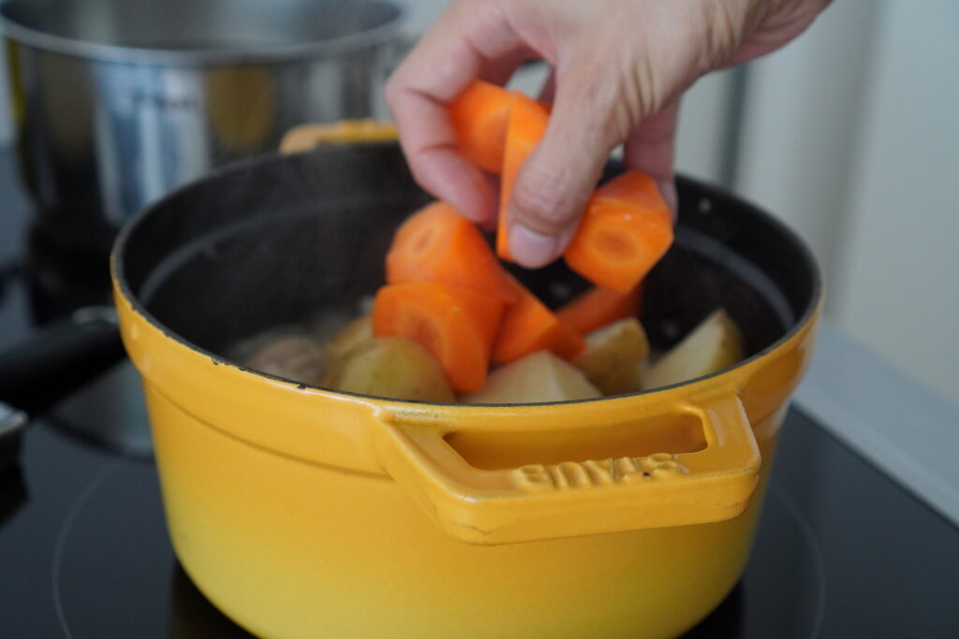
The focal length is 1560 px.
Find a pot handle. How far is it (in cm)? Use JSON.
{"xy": [575, 481], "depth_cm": 40.6}
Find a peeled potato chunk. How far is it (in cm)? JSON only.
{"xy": [534, 383], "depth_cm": 51.2}
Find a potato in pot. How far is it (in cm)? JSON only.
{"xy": [390, 371], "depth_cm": 50.5}
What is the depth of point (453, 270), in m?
0.543
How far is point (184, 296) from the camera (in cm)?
57.4
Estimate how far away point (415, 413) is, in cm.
41.9
